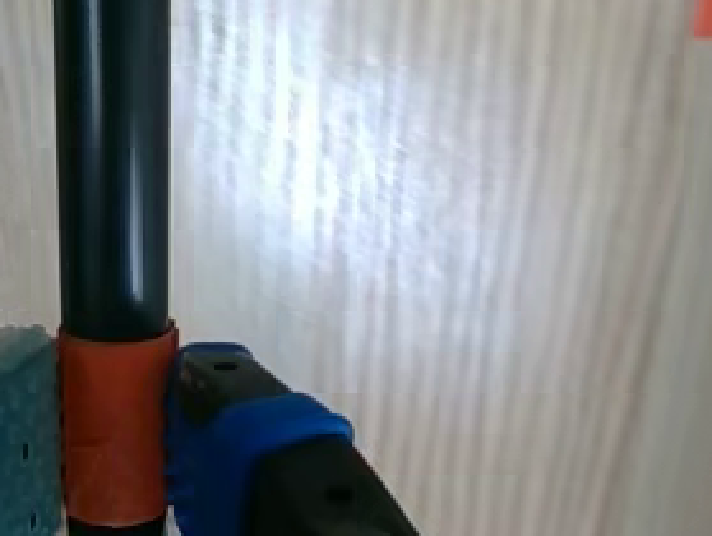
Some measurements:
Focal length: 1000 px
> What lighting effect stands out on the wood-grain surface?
A bright, glossy glare
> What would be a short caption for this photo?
Gripper holding a banded rod
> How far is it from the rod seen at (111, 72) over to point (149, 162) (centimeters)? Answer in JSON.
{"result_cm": 0.9}
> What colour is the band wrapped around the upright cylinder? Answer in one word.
Orange
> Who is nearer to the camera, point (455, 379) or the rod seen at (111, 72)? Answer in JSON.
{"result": "rod seen at (111, 72)"}
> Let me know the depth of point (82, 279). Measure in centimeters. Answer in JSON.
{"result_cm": 10.0}
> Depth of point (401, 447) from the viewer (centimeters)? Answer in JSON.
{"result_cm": 19.6}
